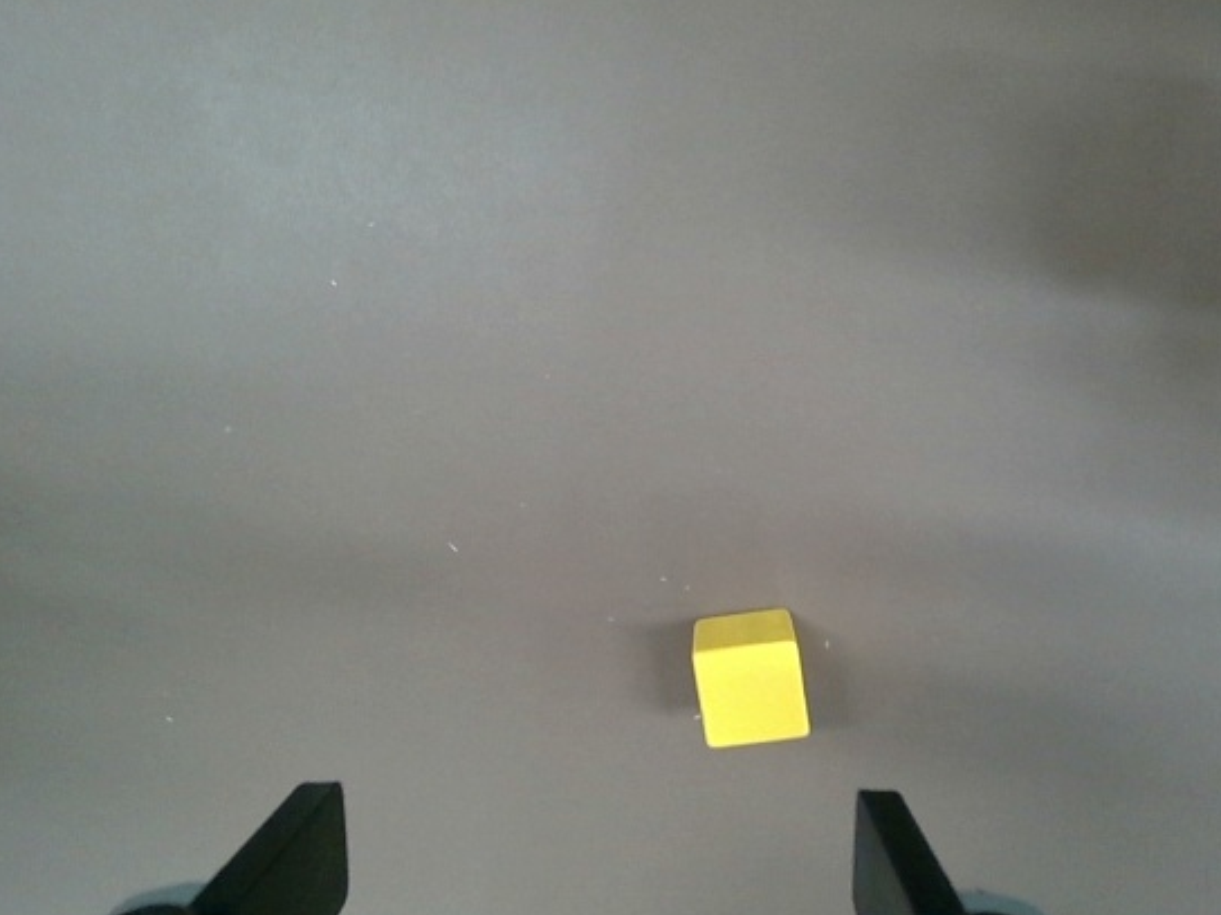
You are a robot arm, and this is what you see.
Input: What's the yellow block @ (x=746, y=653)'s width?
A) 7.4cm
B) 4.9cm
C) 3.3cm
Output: B)
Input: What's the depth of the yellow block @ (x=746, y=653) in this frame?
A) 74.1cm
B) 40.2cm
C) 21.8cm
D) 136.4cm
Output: B)
